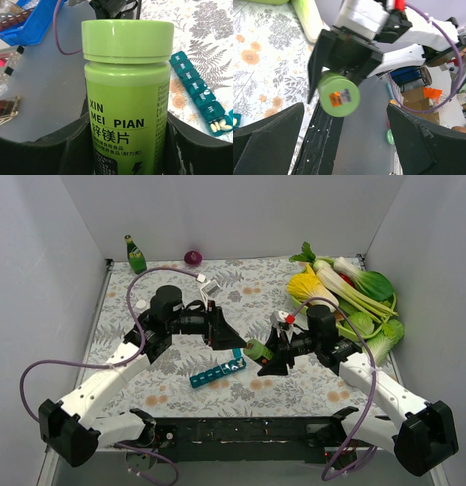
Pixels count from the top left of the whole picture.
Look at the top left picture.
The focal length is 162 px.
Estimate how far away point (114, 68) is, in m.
0.07
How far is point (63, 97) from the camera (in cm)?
47.4
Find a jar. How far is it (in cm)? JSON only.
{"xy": [127, 99], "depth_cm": 7.5}
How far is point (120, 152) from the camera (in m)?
0.09
